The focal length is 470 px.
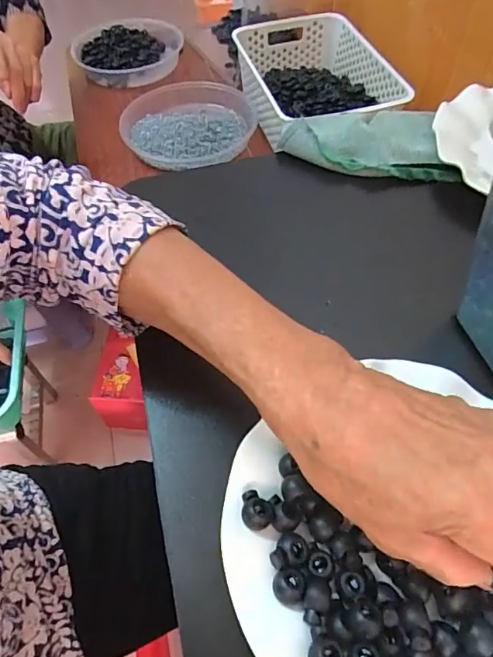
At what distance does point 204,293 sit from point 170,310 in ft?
0.064

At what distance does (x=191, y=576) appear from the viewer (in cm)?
25.0

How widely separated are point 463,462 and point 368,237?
0.346 meters

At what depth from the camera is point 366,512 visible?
19.1cm

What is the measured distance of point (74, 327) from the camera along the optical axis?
1198 millimetres

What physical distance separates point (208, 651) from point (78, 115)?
114.0 cm

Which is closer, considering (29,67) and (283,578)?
(283,578)

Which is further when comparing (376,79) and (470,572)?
(376,79)

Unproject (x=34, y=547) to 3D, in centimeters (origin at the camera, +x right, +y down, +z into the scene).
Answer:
(-16.1, 16.6, 35.7)

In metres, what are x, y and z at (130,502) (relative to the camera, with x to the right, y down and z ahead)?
(-0.119, 0.179, 0.485)

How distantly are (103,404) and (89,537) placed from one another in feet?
1.925

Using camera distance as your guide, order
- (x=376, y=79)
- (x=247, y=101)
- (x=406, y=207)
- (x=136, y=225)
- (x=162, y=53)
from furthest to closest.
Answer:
(x=162, y=53) > (x=247, y=101) > (x=376, y=79) > (x=406, y=207) > (x=136, y=225)

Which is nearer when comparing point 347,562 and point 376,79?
point 347,562

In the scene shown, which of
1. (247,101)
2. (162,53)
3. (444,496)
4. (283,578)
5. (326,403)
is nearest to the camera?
(444,496)

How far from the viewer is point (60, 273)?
10.77 inches

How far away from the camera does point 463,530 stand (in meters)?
0.174

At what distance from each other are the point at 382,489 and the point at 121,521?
1.229 feet

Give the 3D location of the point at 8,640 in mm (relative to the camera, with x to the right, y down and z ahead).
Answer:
(-139, 181, 275)

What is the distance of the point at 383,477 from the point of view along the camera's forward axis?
0.595 feet

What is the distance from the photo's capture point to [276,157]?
1.527ft

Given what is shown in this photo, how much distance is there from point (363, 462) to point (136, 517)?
0.368 m

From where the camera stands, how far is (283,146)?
1.490 feet

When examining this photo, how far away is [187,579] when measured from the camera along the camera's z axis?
250 millimetres
